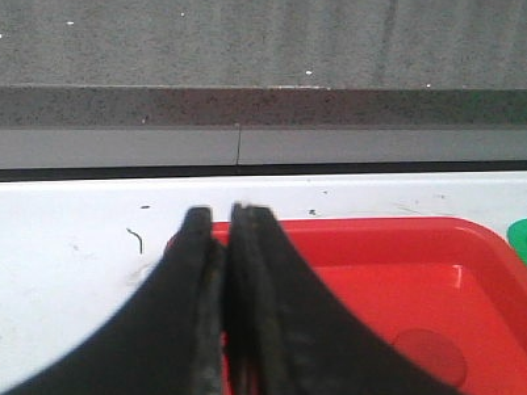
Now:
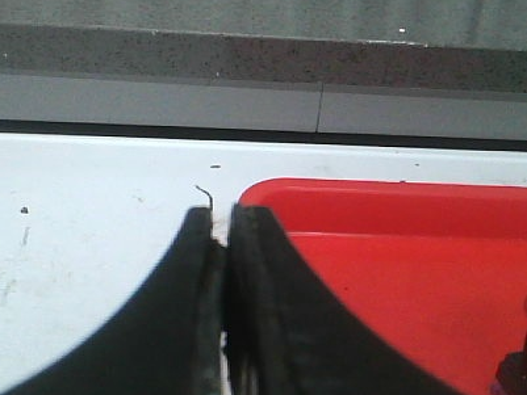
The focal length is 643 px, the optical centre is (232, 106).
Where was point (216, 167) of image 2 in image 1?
[145, 207]
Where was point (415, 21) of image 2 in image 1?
[322, 60]
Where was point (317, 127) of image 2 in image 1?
[237, 160]
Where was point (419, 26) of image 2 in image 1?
[325, 67]
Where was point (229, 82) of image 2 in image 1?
[155, 127]
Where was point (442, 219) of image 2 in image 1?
[342, 251]
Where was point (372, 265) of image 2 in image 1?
hidden
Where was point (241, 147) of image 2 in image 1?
[168, 185]
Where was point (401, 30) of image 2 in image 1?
[308, 73]
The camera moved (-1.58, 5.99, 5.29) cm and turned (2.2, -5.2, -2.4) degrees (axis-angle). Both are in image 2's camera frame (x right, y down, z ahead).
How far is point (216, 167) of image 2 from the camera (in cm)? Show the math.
In image 1: (145, 207)
Lens distortion: small
Without the rotation = (145, 207) rotated by (-2.2, 5.2, 2.4) degrees = (199, 229)
Disparity in y = 229 - 167 = 62 px
Pixels from centre = 229 - 106 = 123 px
Depth = (focal length * move down - pixels from centre * move ahead) / disparity = (643 * 5.99 - 123 * 5.29) / 62 = (3851.57 - 650.67) / 62 = 3200.9 / 62 = 51.6 cm
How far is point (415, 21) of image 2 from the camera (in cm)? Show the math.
In image 1: (322, 60)
Lens distortion: small
Without the rotation = (322, 60) rotated by (-2.2, 5.2, 2.4) degrees = (384, 89)
Disparity in y = 89 - 21 = 68 px
Pixels from centre = 89 - 106 = -17 px
Depth = (focal length * move down - pixels from centre * move ahead) / disparity = (643 * 5.99 - (-17) * 5.29) / 68 = (3851.57 - (-89.93)) / 68 = 3941.5 / 68 = 58.0 cm
